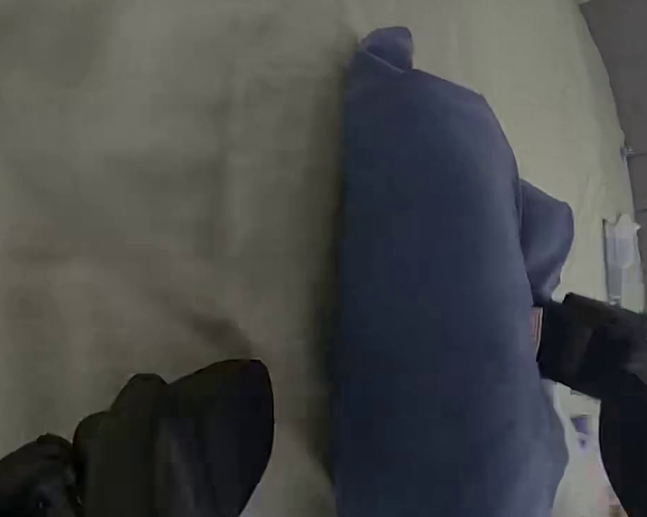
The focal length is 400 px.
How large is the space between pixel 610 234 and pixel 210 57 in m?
0.811

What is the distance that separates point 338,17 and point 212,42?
68mm

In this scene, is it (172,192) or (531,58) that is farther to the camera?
(531,58)

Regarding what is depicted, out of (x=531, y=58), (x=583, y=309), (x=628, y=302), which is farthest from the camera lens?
(x=628, y=302)

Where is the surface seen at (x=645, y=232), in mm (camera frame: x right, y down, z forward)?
(822, -41, 792)

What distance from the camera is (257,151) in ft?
0.417

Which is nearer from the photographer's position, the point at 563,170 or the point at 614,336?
the point at 614,336

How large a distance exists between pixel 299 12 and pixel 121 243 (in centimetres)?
10.9

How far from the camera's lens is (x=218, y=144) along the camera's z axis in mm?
118

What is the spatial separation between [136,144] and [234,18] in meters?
0.057

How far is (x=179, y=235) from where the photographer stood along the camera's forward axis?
0.359 ft

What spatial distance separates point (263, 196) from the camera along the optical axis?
0.423ft

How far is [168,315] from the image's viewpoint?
0.348ft

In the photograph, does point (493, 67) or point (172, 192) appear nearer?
point (172, 192)

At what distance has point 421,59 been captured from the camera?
198 mm

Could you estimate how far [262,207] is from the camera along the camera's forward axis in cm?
12.9

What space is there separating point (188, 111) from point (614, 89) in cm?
122.9

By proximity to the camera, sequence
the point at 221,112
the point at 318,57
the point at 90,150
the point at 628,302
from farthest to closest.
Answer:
the point at 628,302
the point at 318,57
the point at 221,112
the point at 90,150

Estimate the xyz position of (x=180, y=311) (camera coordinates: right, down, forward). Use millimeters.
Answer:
(-40, 15, 109)

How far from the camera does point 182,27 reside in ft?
0.349

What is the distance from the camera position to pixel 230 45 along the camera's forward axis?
0.390ft

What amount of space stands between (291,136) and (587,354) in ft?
0.598

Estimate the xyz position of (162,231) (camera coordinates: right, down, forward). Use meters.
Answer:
(-0.044, -0.006, 0.106)
